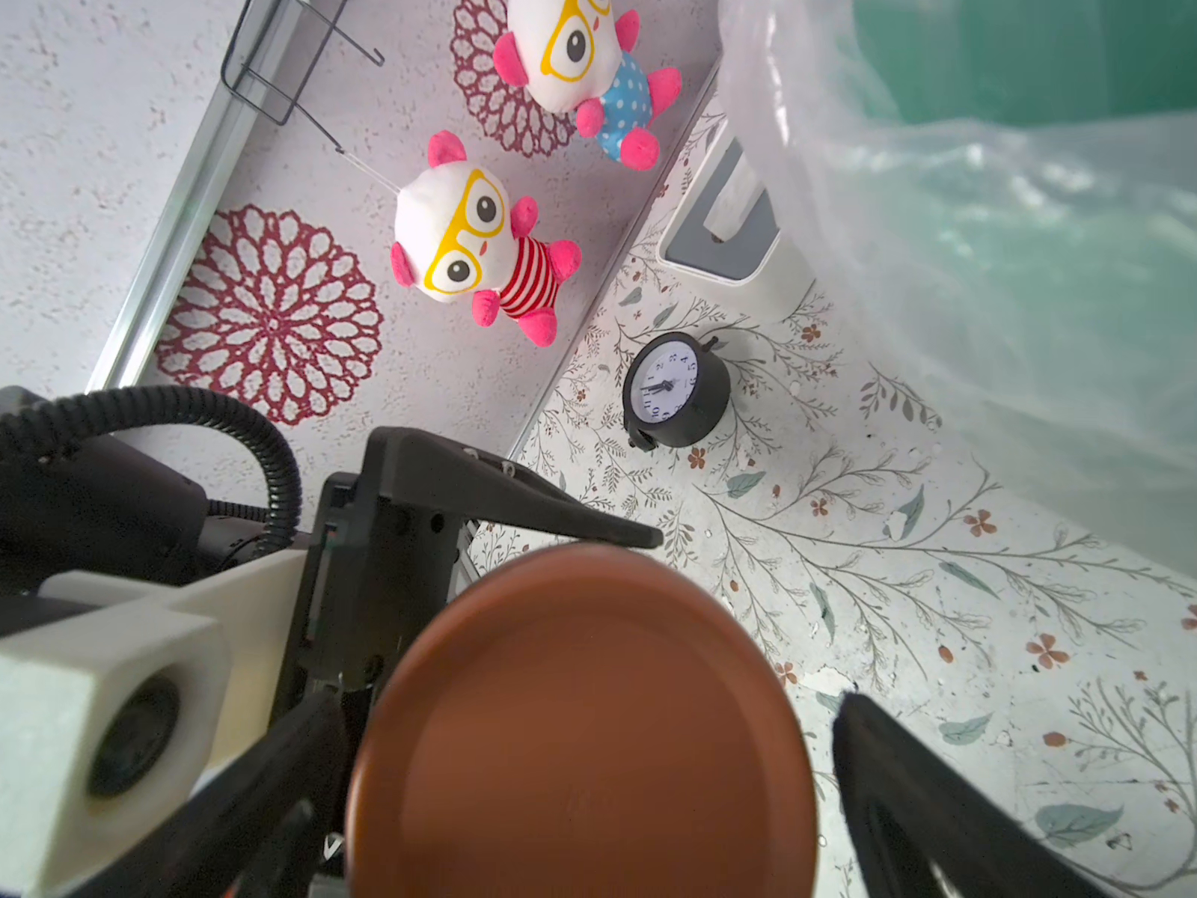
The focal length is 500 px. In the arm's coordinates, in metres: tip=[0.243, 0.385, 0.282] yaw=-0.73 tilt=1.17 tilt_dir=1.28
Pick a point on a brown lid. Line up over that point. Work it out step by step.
Brown lid: pixel (583, 756)
Going straight down, the gripper lands at: (593, 725)
Error right in the picture ≈ 0.007 m
Error up in the picture ≈ -0.005 m
Picture right, in the arm's axes = (cos(yaw), sin(yaw)) = (cos(-0.73), sin(-0.73)) = (0.745, -0.667)
Picture up, in the arm's axes = (-sin(yaw), cos(yaw)) = (0.667, 0.745)
Move = error right · picture right + error up · picture up = 0.007 · (0.745, -0.667) + (-0.005) · (0.667, 0.745) = (0.002, -0.008) m
Target = tip + move = (0.243, 0.385) + (0.002, -0.008) = (0.245, 0.377) m
Length of the move = √(0.002² + (-0.008)²) = 0.008 m
Lined up before the move (within 0.02 m)? 0.008 < 0.02, so yes
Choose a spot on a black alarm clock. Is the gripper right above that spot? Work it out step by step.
Black alarm clock: pixel (678, 379)
Going straight down, the gripper lands at: (593, 725)
Error right in the picture ≈ -0.113 m (measured in the arm's xy plane; from this camera angle, the point appears right of the landing spot)
Error up in the picture ≈ 0.246 m
Picture right, in the arm's axes = (cos(yaw), sin(yaw)) = (cos(-0.73), sin(-0.73)) = (0.745, -0.667)
Picture up, in the arm's axes = (-sin(yaw), cos(yaw)) = (0.667, 0.745)
Move = error right · picture right + error up · picture up = -0.113 · (0.745, -0.667) + 0.246 · (0.667, 0.745) = (0.080, 0.259) m
Target = tip + move = (0.243, 0.385) + (0.080, 0.259) = (0.323, 0.644) m
Length of the move = √(0.080² + 0.259²) = 0.271 m
Lined up (within 0.02 m)? 0.271 ≥ 0.02, so no
